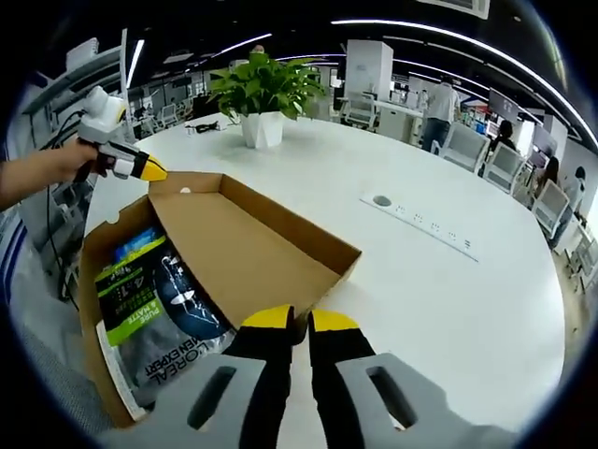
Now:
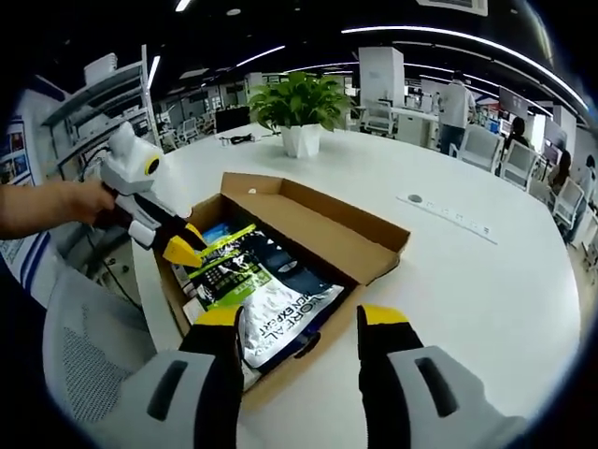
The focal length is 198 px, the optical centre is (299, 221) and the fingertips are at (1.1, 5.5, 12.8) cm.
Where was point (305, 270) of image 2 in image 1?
[199, 306]
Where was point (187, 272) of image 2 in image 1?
[97, 289]
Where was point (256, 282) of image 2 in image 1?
[147, 314]
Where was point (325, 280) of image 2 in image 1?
[223, 320]
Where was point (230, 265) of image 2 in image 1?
[131, 287]
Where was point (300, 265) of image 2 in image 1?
[196, 297]
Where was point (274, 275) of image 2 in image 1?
[165, 307]
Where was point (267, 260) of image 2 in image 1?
[163, 287]
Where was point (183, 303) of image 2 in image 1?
[96, 322]
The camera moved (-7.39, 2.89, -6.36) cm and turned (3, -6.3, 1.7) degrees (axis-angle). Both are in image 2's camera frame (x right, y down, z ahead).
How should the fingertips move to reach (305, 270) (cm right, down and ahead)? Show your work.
Same point in image 1: (199, 306)
Lens distortion: too large to triangulate
Depth by eye ≈ 21.1 cm
Right of the camera ≈ 0.6 cm
Down from the camera ≈ 5.4 cm
Offset = (right, down, depth) - fingertips = (0.6, 5.4, 21.1) - (1.1, 5.5, 12.8) = (-0.5, -0.1, 8.3) cm
Between the fingers? no
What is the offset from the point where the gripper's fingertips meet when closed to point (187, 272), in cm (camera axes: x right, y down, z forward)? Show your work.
Same point in image 1: (97, 289)
Lens distortion: too large to triangulate
Depth by eye ≈ 20.4 cm
Right of the camera ≈ -13.5 cm
Down from the camera ≈ 6.2 cm
Offset = (right, down, depth) - fingertips = (-13.5, 6.2, 20.4) - (1.1, 5.5, 12.8) = (-14.6, 0.7, 7.6) cm
Between the fingers? no
